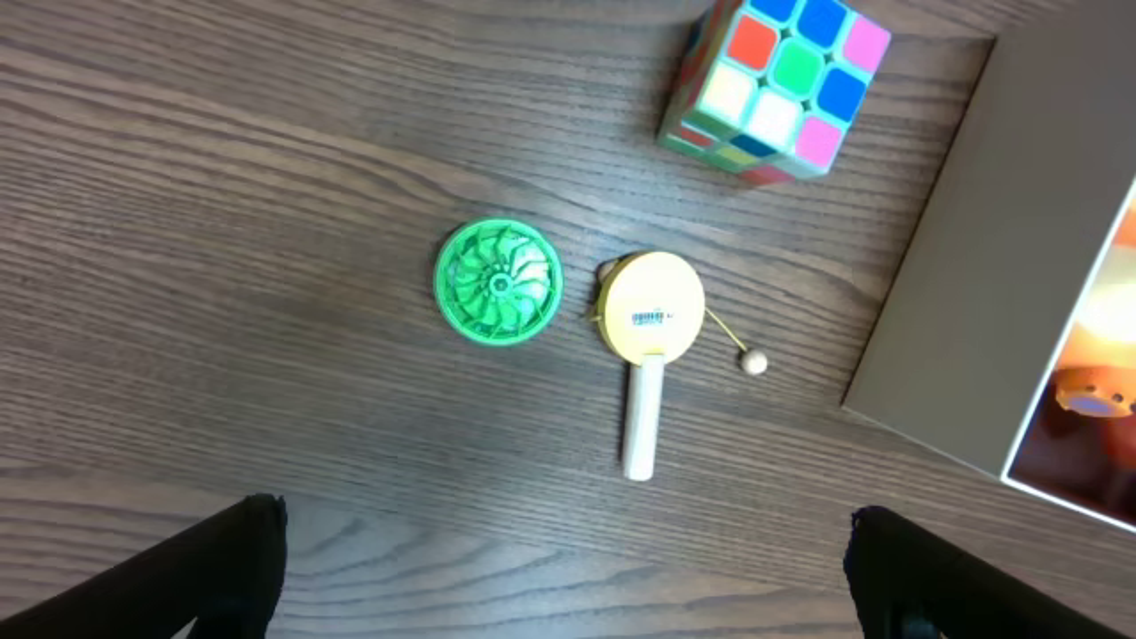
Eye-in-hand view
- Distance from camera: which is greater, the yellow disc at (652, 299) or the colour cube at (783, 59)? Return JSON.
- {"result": "yellow disc"}
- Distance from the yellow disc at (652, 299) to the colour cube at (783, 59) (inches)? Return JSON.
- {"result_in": 4.1}
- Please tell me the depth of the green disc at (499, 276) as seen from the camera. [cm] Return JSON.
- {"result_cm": 23.0}
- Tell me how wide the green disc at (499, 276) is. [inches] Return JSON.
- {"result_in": 2.0}
